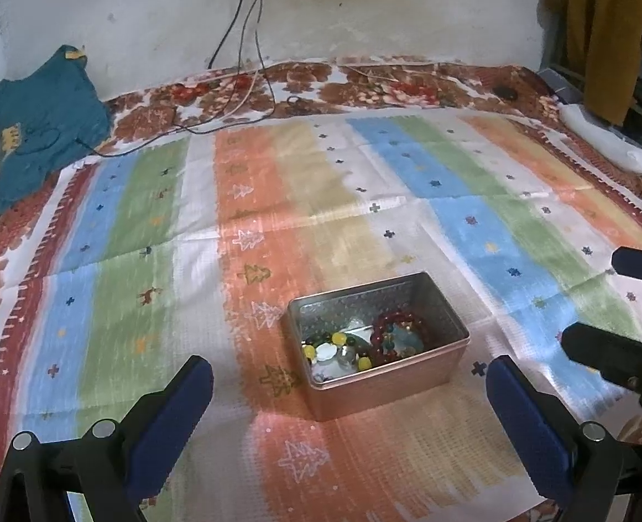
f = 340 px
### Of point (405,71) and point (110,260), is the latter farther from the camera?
No.

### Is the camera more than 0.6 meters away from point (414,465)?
No.

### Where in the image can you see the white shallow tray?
This image doesn't seem to have a white shallow tray in it.

